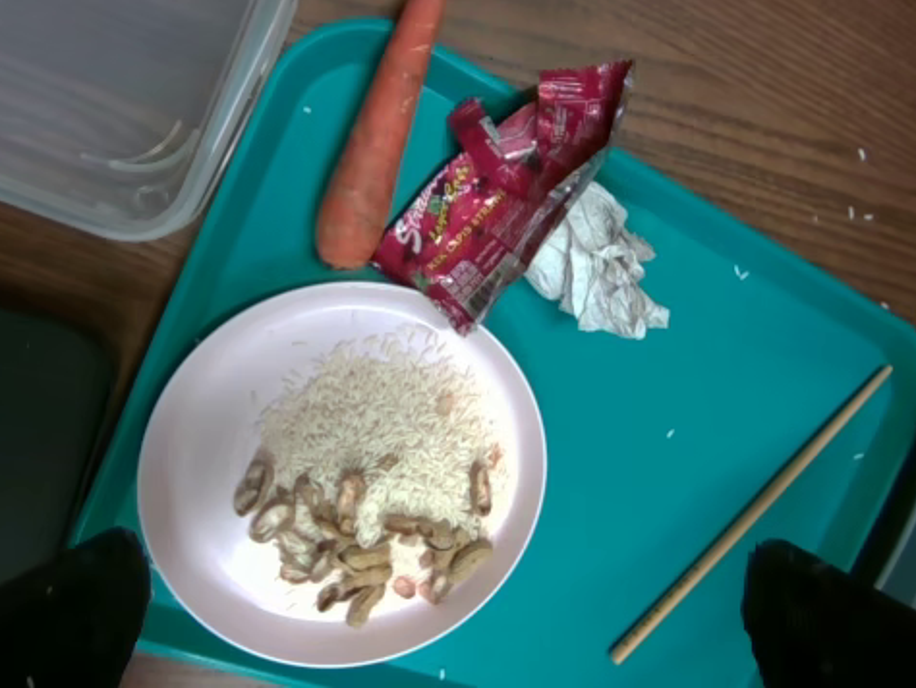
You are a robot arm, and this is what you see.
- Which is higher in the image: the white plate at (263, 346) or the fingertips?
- The white plate at (263, 346)
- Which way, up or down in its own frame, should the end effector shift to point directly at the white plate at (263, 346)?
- Down
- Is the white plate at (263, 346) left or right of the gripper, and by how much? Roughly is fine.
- Left 8 cm
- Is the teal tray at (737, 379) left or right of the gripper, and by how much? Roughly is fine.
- Right 17 cm
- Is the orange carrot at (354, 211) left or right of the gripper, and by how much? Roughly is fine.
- Left 4 cm
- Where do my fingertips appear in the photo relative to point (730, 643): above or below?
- Above
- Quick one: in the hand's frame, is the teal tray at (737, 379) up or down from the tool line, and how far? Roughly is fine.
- Down 10 cm
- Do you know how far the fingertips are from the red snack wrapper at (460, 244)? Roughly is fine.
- 21 cm
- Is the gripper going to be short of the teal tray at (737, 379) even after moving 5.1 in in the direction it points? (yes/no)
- Yes
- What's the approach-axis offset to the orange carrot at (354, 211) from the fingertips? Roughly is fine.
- 19 cm
